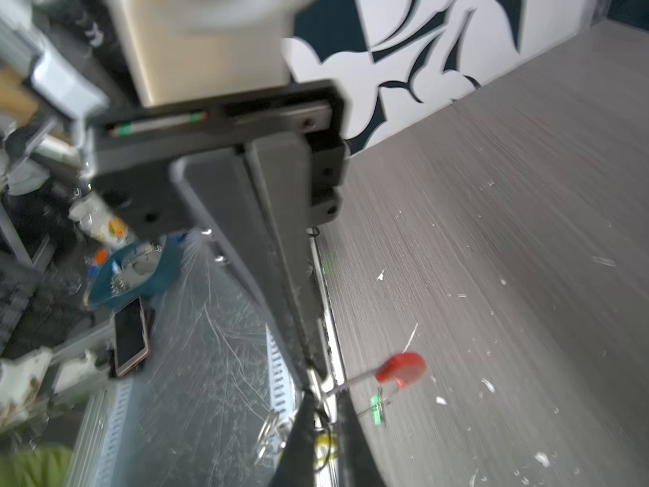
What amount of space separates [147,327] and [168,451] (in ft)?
0.873

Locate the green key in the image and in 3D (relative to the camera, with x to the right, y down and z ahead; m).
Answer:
(375, 407), at (0.070, 0.211, 0.371)

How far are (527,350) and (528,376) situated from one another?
0.097ft

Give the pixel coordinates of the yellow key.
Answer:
(323,449)

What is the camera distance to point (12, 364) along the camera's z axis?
0.675 metres

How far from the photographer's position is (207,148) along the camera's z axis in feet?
0.313

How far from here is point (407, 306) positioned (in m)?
0.423

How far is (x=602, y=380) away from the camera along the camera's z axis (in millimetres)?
293

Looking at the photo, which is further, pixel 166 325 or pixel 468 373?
pixel 166 325

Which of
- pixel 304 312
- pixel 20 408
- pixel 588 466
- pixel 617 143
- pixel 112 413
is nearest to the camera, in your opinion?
pixel 304 312

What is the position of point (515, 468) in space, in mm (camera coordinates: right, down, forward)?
(205, 225, 286)

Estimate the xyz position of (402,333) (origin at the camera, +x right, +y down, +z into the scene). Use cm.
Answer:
(11.7, 12.7, 40.6)

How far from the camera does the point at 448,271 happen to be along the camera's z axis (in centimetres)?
42.5

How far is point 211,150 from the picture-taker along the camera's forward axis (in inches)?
3.74

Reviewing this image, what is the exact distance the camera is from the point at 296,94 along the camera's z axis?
0.115 metres

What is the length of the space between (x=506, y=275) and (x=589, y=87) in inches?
15.54

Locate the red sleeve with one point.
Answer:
(402, 370)

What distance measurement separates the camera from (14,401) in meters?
0.634

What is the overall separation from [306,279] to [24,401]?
94.3 centimetres

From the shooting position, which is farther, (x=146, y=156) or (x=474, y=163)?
(x=474, y=163)
